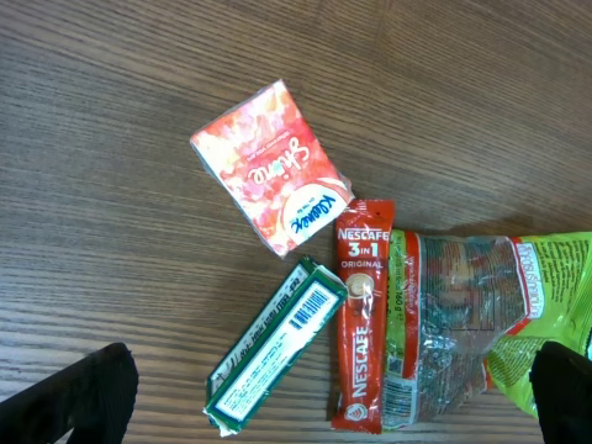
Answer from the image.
In the approach direction, what's the distance between the fingertips and the teal packet @ (308,296)? Answer: 10.1 cm
My fingers vs the teal packet @ (308,296): how far apart, left to right? Answer: 1.4 cm left
